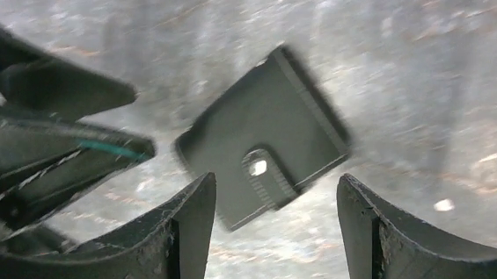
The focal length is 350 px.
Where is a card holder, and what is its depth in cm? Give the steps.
Location: (270, 136)
Endpoints: (217, 177), (321, 95)
Size in the image = √((321 - 217)² + (177 - 95)²) = 132 px
Physical size ≈ 8.9 cm
Depth = focal length · physical size / size in the image = 350 · 8.9 / 132 = 23.6 cm
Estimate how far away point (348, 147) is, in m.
0.21
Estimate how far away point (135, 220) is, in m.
0.10
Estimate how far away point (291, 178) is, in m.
0.22
